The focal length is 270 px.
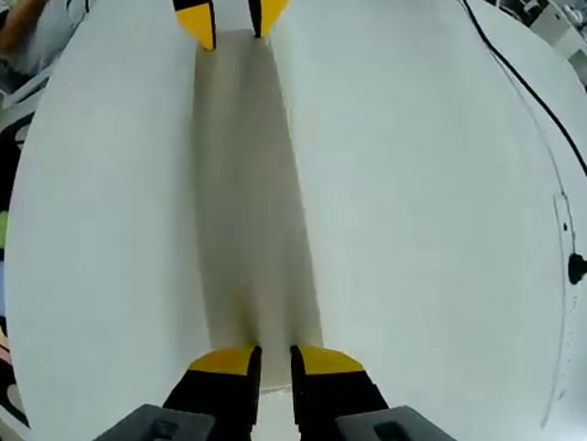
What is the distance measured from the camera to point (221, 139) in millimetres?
151

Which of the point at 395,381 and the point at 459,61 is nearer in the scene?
the point at 395,381

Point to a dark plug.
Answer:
(580, 264)

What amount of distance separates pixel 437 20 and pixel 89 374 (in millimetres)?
513

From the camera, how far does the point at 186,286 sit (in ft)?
0.485

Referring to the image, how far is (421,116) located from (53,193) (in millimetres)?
306

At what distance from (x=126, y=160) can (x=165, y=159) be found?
1.28 inches

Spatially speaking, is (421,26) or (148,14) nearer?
(148,14)

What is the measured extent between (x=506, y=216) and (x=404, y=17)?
0.812ft

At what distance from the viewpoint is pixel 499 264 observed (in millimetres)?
172

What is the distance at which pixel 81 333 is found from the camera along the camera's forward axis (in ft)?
0.430

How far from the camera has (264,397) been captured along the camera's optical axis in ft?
0.448

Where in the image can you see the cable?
[538,98]

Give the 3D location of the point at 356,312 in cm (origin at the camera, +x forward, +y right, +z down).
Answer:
(15.4, 3.9, 5.5)

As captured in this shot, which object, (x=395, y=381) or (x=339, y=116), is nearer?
(x=395, y=381)

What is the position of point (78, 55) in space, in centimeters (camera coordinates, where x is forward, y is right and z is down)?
(18.4, -23.7, -19.0)

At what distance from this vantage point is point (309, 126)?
0.179 m

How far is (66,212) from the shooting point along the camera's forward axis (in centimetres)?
14.8

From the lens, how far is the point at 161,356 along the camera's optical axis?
13.6 cm
